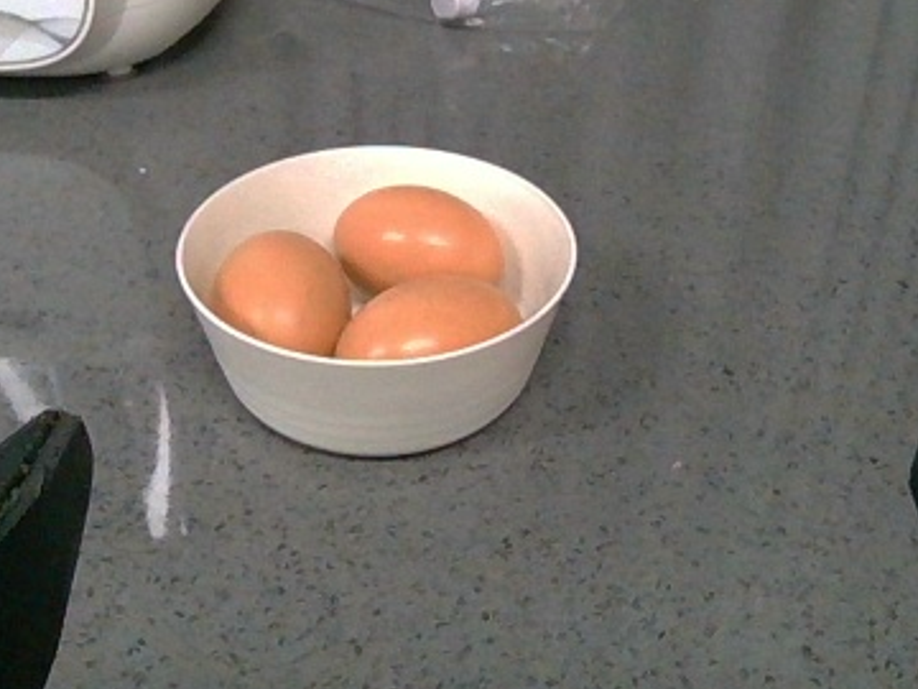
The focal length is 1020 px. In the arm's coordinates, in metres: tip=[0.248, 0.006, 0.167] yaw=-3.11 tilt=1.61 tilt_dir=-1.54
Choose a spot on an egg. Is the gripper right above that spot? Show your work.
Egg: pixel (281, 289)
Where the gripper would land: below the image
Offset right in the image ~ -0.045 m
Offset up in the image ~ 0.170 m
Image right, in the arm's axes = (cos(yaw), sin(yaw)) = (cos(-3.11), sin(-3.11)) = (-1.000, -0.032)
Image up, in the arm's axes = (-sin(yaw), cos(yaw)) = (0.032, -1.000)
Move = offset right * image right + offset up * image up = -0.045 * (-1.000, -0.032) + 0.170 * (0.032, -1.000) = (0.050, -0.169) m
Goal = tip + move = (0.248, 0.006) + (0.050, -0.169) = (0.298, -0.163) m
Length of the move = sqrt(0.050**2 + (-0.169)**2) = 0.176 m
Lined up (within 0.02 m)? 0.176 >= 0.02, so no
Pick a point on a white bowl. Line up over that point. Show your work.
White bowl: pixel (378, 409)
Where the gripper would land: below the image
Offset right in the image ~ -0.017 m
Offset up in the image ~ 0.136 m
Image right, in the arm's axes = (cos(yaw), sin(yaw)) = (cos(-3.11), sin(-3.11)) = (-1.000, -0.032)
Image up, in the arm's axes = (-sin(yaw), cos(yaw)) = (0.032, -1.000)
Move = offset right * image right + offset up * image up = -0.017 * (-1.000, -0.032) + 0.136 * (0.032, -1.000) = (0.021, -0.135) m
Goal = tip + move = (0.248, 0.006) + (0.021, -0.135) = (0.269, -0.129) m
Length of the move = sqrt(0.021**2 + (-0.135)**2) = 0.137 m
Lined up before the move (within 0.02 m)? 0.137 >= 0.02, so no
